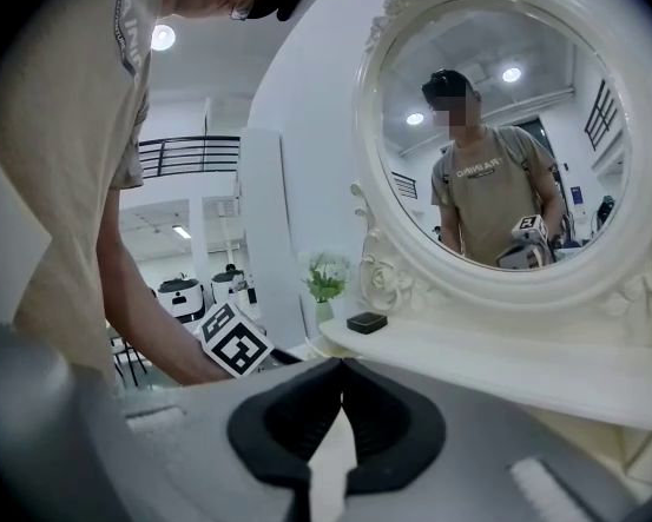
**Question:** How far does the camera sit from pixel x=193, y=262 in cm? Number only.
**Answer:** 267.5

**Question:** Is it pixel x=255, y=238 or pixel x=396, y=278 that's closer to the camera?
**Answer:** pixel x=396, y=278

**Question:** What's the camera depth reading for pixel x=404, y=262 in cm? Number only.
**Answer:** 32.9

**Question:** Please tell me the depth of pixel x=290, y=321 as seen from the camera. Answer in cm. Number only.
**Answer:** 102.6

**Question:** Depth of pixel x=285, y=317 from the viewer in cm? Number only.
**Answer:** 102.0

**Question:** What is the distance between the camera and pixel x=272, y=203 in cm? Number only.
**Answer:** 102.1

